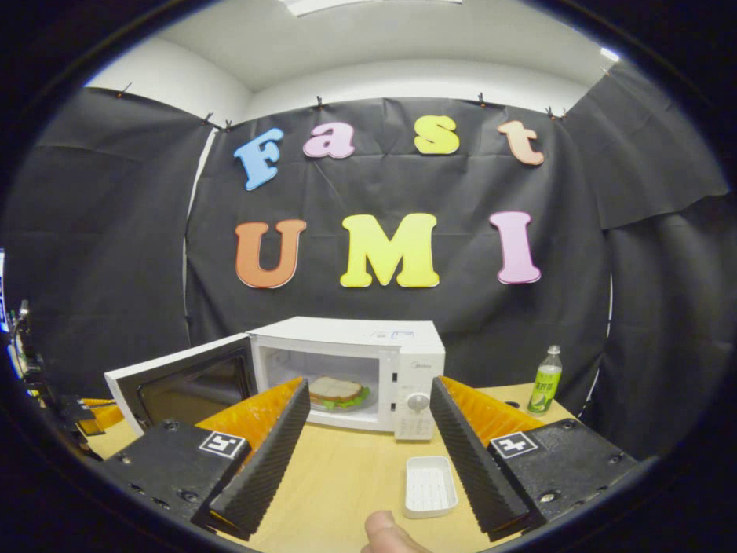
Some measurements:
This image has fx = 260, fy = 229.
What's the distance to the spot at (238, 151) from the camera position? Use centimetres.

That's 99 cm.

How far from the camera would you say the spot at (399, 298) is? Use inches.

Roughly 34 in from the viewpoint.

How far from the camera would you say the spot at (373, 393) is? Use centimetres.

It's about 59 cm away.

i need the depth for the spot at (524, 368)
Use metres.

Around 0.74 m.

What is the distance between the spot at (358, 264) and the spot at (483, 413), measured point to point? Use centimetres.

roughly 82 cm

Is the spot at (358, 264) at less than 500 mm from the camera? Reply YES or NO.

NO

